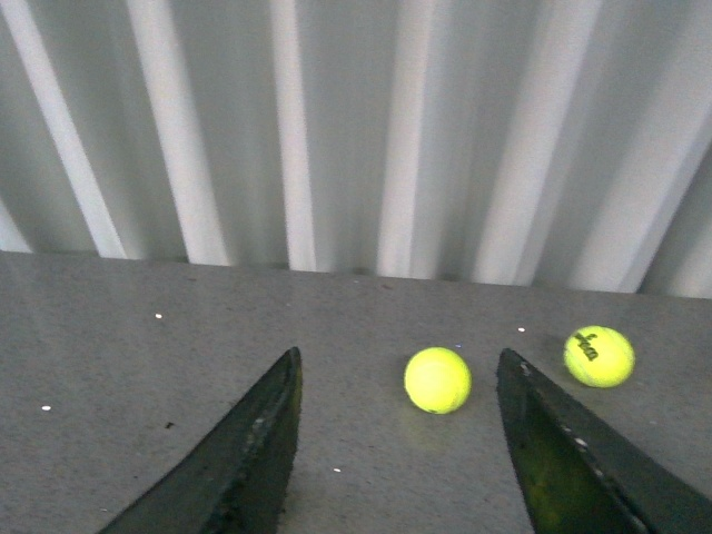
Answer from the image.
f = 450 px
[INFO] camera-to-surface at (89, 249) distance: 27.8 inches
[INFO] the surface at (228, 161) distance from viewpoint: 23.1 inches
[INFO] measured depth of the surface at (533, 510): 3.3 inches
[INFO] the surface at (465, 125) camera distance: 21.4 inches
[INFO] camera depth of the surface at (552, 26): 18.3 inches
[INFO] range to the surface at (33, 20): 19.0 inches
[INFO] measured distance the surface at (552, 26) to the surface at (465, 125): 5.3 inches
[INFO] lens-to-surface at (38, 425) distance: 17.6 inches
